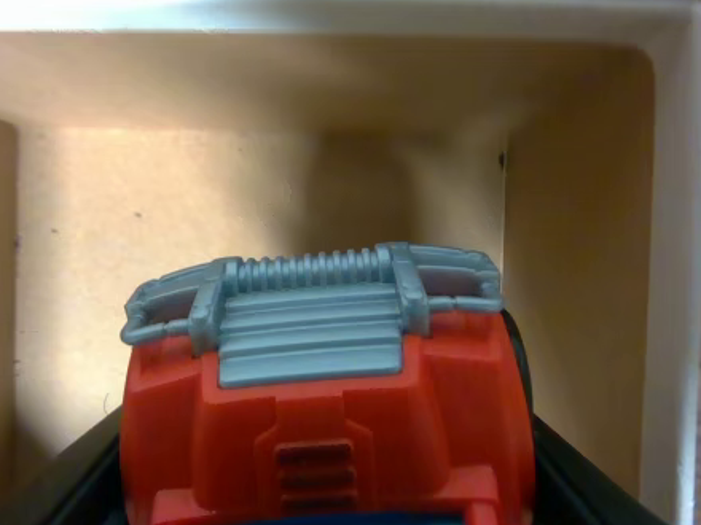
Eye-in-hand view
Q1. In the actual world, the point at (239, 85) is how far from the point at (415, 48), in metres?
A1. around 0.049 m

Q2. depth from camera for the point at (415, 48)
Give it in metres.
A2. around 0.103 m

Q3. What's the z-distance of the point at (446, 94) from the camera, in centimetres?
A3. around 13.5 cm

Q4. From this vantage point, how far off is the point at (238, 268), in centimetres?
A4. around 7.8 cm

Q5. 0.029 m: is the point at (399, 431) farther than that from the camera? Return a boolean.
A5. true

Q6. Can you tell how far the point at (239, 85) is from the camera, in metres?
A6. around 0.130 m

